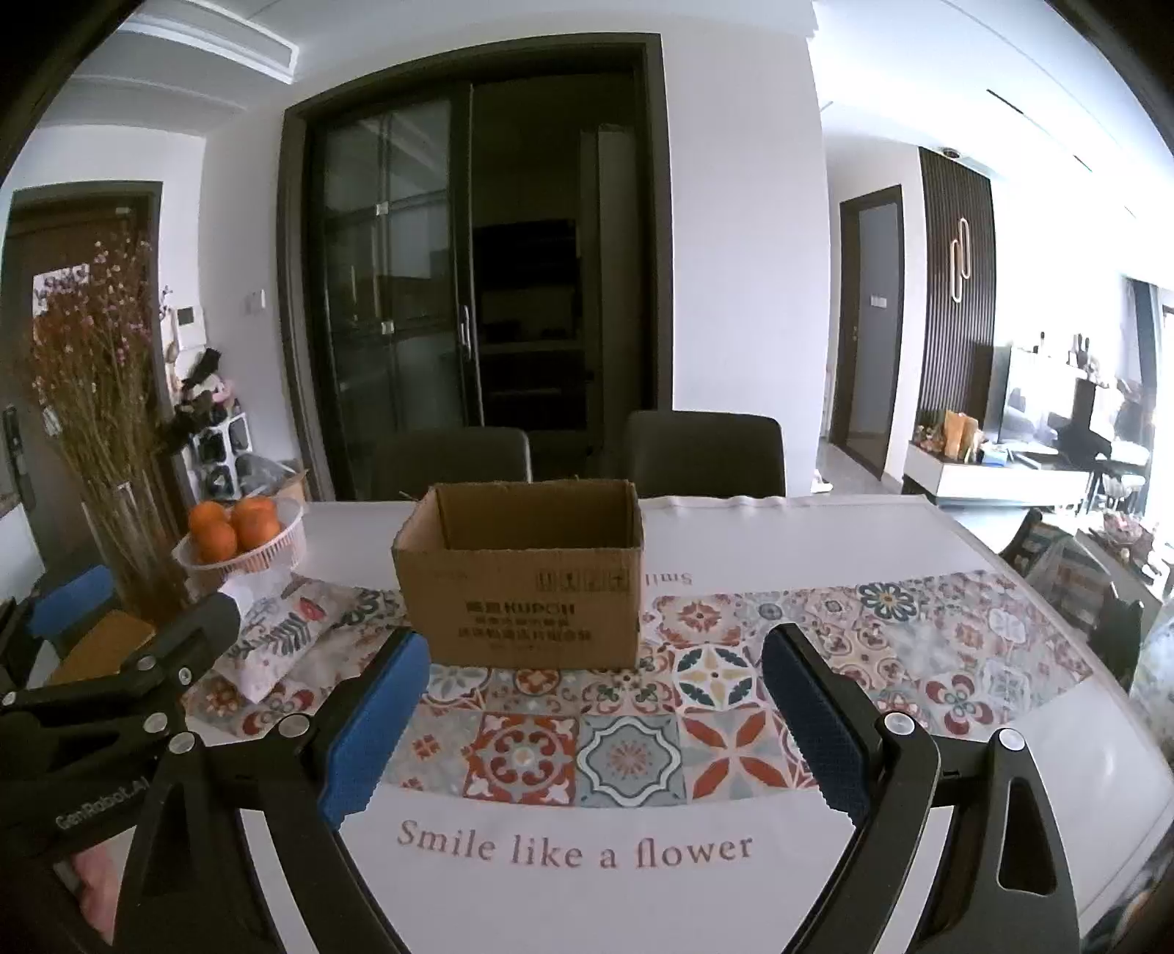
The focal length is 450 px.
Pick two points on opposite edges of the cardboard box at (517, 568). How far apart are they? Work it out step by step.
Actual size ≈ 20.3 cm
Edge pixels: (517, 483), (517, 667)
Apparent size = 667 - 483 = 184 px
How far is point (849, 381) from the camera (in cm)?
329.9
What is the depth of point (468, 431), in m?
0.874
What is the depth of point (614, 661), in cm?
43.6
